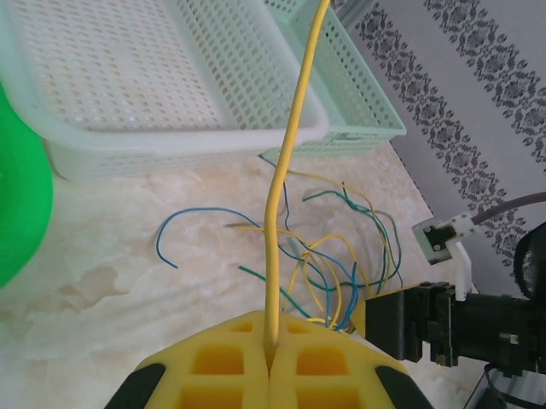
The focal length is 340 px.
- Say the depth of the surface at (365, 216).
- 491 mm.
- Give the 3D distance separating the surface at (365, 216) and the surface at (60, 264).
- 388 mm.
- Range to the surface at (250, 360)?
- 67 mm.
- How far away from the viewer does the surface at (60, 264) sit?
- 234 mm.
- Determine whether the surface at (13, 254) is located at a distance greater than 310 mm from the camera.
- No.
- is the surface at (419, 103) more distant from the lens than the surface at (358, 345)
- Yes.
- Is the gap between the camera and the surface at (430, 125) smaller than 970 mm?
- Yes.
